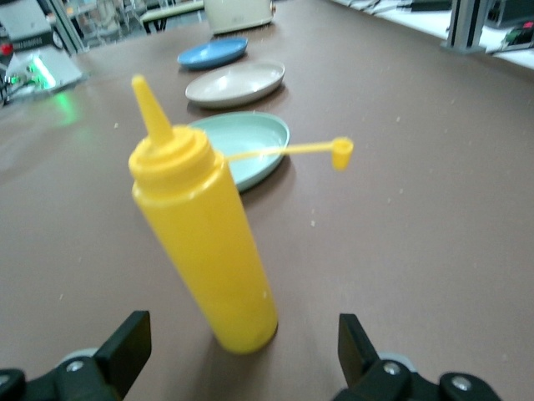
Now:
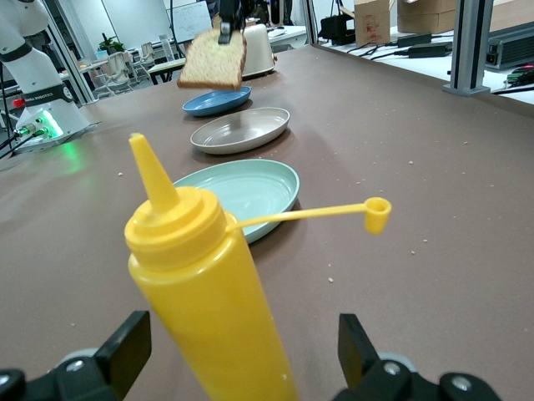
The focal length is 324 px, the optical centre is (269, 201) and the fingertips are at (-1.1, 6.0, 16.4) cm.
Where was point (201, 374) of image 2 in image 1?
[194, 289]
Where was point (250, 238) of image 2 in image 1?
[242, 186]
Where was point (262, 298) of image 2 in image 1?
[246, 225]
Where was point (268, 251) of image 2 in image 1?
[259, 198]
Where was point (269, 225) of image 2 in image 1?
[261, 174]
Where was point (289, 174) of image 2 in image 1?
[280, 128]
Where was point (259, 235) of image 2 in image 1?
[250, 183]
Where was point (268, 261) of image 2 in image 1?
[258, 206]
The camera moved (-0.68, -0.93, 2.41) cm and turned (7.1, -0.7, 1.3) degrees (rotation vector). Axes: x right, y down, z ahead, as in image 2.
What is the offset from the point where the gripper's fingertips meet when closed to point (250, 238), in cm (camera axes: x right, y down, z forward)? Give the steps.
Match in image 1: (242, 186)
Lens distortion: small
With the camera's turn undone = (242, 186) rotated by (-7.1, 0.7, -1.3) degrees = (246, 227)
Disparity in y = 227 - 238 = -11 px
Pixels from centre = 227 - 201 = 26 px
Depth = (focal length × move down - pixels from centre × move ahead) / disparity = (324 × (-0.93) - 26 × 2.41) / (-11) = (-301.32 - 62.66) / (-11) = -363.98 / (-11) = 33.1 cm
Right of the camera = (x - centre x) × depth / focal length = (250 - 269) × 33.1 / 324 = -1.9 cm
Down from the camera = (y - centre y) × depth / focal length = (238 - 201) × 33.1 / 324 = 3.8 cm
From the fingertips = (right, down, depth) - fingertips = (-1.9, 3.8, 33.1) - (-1.1, 6.0, 16.4) = (-0.8, -2.2, 16.7) cm
Would closing now pinch that exact spot? no
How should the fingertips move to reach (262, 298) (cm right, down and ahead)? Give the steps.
Match in image 1: (246, 225)
Lens distortion: small
With the camera's turn undone = (246, 225) rotated by (-7.1, 0.7, -1.3) degrees = (251, 266)
Disparity in y = 266 - 298 = -32 px
Pixels from centre = 266 - 201 = 65 px
Depth = (focal length × move down - pixels from centre × move ahead) / disparity = (324 × (-0.93) - 65 × 2.41) / (-32) = (-301.32 - 156.65) / (-32) = -457.97 / (-32) = 14.3 cm
Right of the camera = (x - centre x) × depth / focal length = (262 - 269) × 14.3 / 324 = -0.3 cm
Down from the camera = (y - centre y) × depth / focal length = (298 - 201) × 14.3 / 324 = 4.3 cm
From the fingertips = (right, down, depth) - fingertips = (-0.3, 4.3, 14.3) - (-1.1, 6.0, 16.4) = (0.8, -1.7, -2.1) cm
Would closing now pinch that exact spot? no
